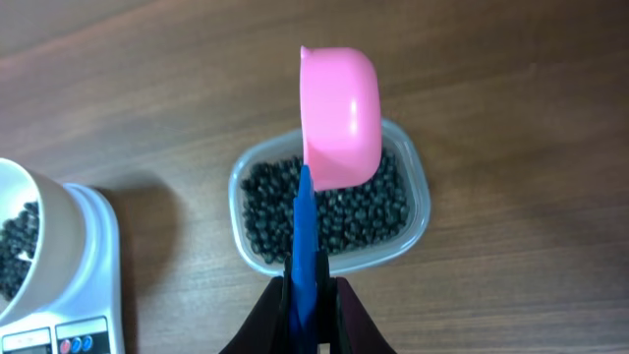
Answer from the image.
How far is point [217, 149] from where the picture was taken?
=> It's 37.3 cm away.
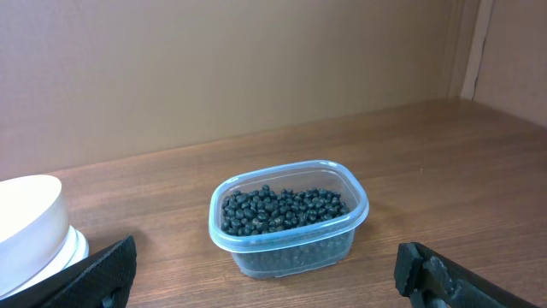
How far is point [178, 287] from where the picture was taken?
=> It's 29.7 cm away.
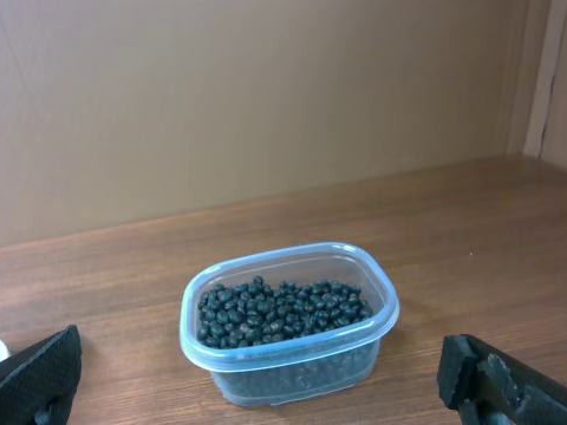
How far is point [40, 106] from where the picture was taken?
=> It's 52.1 cm away.
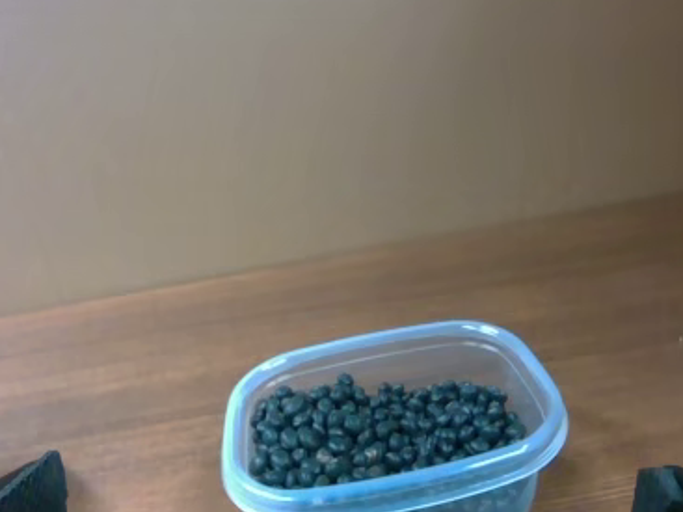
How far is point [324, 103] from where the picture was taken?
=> It's 57.7 cm away.
